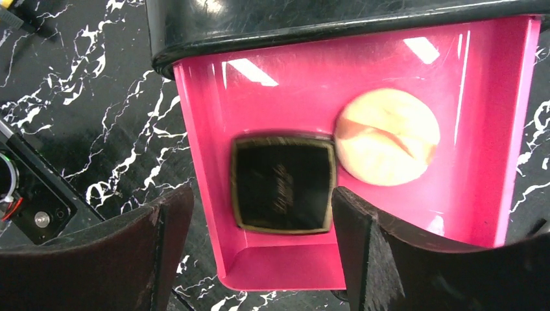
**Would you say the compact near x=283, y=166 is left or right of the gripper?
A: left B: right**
B

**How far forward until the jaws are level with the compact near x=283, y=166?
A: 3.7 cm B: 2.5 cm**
B

